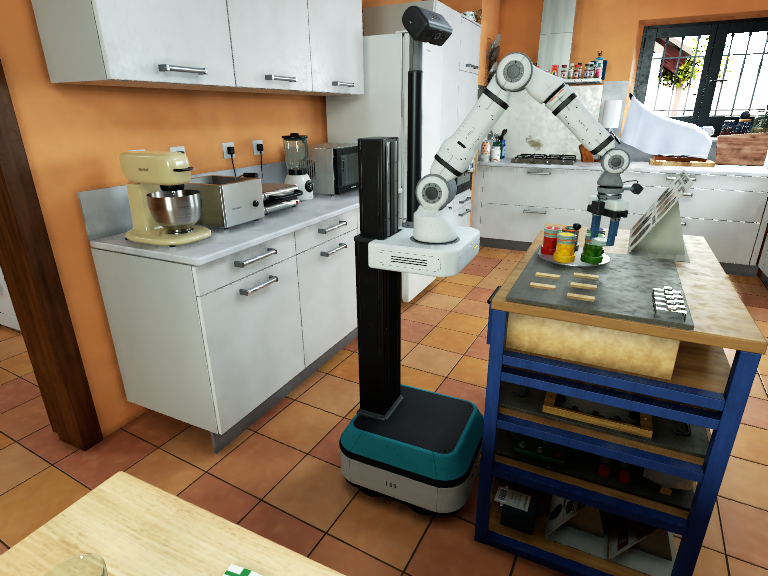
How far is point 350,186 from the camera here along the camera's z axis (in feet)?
9.757

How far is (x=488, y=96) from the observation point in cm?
131.8

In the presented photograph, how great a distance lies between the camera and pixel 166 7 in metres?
1.728

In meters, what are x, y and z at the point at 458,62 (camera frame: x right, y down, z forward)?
(0.627, -1.899, 3.910)

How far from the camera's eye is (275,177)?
9.568ft

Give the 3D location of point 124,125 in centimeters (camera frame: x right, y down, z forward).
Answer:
(-111.8, -70.0, 200.1)

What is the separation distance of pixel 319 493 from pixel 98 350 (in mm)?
1160

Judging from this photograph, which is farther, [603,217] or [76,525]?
[603,217]

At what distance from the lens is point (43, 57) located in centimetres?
169.0

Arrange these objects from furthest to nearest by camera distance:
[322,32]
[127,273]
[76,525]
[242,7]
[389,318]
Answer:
[322,32], [242,7], [127,273], [389,318], [76,525]

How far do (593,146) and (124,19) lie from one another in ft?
5.224

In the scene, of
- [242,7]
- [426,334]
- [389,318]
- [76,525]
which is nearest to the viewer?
[76,525]

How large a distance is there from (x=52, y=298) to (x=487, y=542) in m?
1.868

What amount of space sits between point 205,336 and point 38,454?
3.306 ft

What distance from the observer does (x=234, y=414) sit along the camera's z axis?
2.015 m

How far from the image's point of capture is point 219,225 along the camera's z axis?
81.28 inches

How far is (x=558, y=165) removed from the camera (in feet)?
14.538

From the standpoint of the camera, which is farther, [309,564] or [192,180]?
[192,180]

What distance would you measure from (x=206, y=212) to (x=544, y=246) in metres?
1.440

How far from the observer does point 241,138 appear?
8.616 feet

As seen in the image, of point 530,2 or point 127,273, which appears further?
point 530,2

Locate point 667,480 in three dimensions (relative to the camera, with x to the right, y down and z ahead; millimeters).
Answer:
(817, 555, 1339)

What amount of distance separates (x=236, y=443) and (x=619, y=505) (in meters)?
1.539
